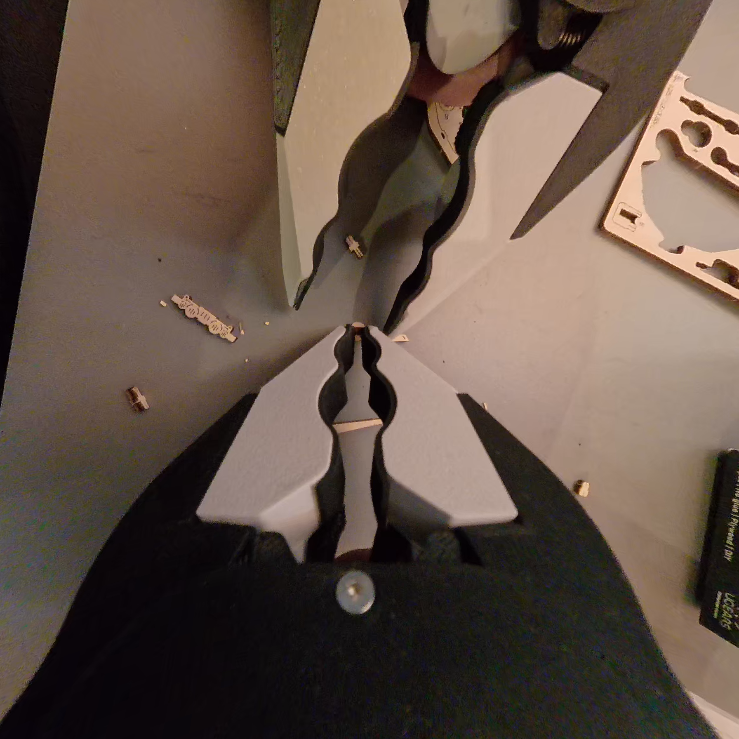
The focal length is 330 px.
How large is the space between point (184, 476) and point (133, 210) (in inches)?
5.37

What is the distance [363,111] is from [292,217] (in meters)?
0.037

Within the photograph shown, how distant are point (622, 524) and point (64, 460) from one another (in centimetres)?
27.6

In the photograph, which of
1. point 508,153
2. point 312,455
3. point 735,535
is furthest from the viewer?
point 735,535

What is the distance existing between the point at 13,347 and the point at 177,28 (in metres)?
0.159

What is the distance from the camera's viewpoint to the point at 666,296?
0.595 feet

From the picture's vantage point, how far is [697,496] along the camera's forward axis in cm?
18.9

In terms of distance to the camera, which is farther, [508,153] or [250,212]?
[250,212]

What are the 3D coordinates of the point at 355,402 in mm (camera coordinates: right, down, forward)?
(-8, 16, 161)

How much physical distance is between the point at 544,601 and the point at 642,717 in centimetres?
1.3

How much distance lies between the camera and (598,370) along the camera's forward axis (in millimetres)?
178

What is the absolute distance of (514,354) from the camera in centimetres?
17.2

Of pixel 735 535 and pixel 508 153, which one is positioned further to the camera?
pixel 735 535

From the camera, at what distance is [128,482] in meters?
0.148

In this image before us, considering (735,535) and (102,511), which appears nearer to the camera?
(102,511)

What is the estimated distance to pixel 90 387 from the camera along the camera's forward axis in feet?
0.472

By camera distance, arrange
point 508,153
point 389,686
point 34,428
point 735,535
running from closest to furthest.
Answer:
point 389,686 → point 508,153 → point 34,428 → point 735,535

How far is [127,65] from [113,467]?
0.588 feet

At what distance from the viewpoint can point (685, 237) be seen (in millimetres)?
181

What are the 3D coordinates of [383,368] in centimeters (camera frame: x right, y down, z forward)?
(0.4, 0.0, 10.5)

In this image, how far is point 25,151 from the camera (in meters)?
0.140

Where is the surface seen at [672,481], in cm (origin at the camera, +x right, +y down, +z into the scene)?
(16.2, 6.0, 18.7)

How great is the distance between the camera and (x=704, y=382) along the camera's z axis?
7.35 inches
